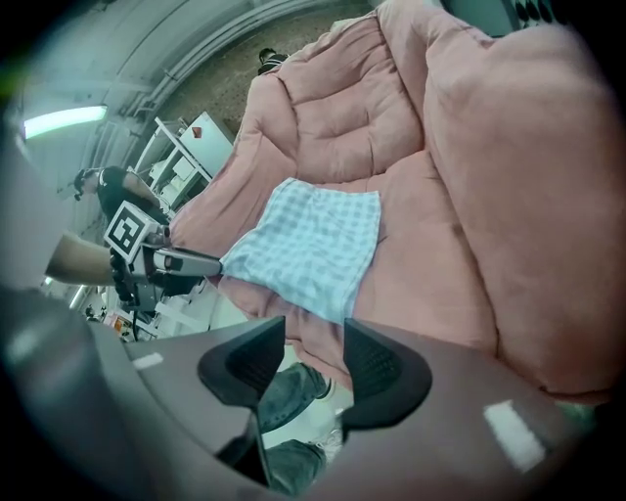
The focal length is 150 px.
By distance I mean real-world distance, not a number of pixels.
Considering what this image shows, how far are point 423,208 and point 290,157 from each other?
40.8 centimetres

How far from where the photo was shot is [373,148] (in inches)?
12.05

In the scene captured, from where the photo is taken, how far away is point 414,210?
170mm

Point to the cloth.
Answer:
[314,244]

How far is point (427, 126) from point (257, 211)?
14.78 inches

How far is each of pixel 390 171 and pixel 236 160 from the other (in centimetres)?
39.5

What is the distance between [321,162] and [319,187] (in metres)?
0.073

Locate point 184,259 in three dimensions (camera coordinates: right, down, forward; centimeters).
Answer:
(-19.1, 2.1, 16.8)

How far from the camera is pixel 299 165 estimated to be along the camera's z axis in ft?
1.384

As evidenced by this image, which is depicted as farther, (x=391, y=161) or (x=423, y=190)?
(x=391, y=161)

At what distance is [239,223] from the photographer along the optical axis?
0.933 feet

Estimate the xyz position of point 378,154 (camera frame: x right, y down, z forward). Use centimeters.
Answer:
(14.5, -21.8, 30.3)

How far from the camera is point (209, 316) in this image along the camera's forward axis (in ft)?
3.371

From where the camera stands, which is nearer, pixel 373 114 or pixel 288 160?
pixel 373 114

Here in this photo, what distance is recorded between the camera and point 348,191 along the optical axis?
1.125 feet

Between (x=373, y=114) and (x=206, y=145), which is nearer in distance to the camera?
(x=373, y=114)

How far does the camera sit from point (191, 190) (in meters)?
2.086

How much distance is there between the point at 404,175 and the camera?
8.61 inches
